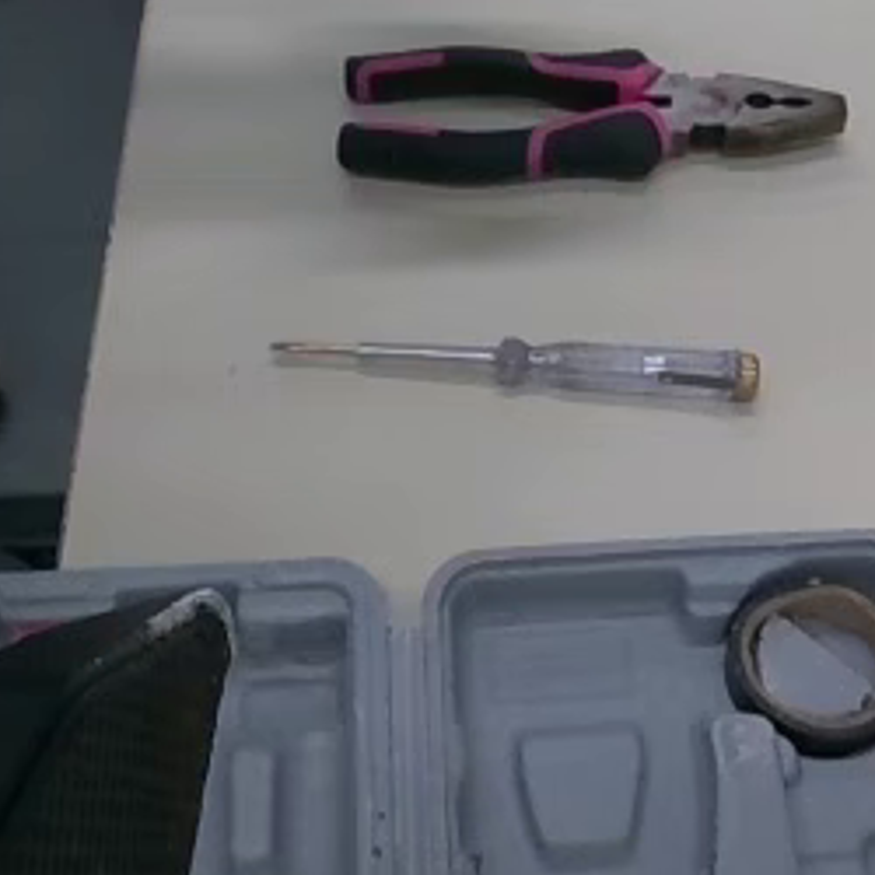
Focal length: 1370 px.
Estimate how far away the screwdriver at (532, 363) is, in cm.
37.4
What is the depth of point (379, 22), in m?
0.456
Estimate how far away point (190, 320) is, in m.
0.383
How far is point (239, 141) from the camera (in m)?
0.423
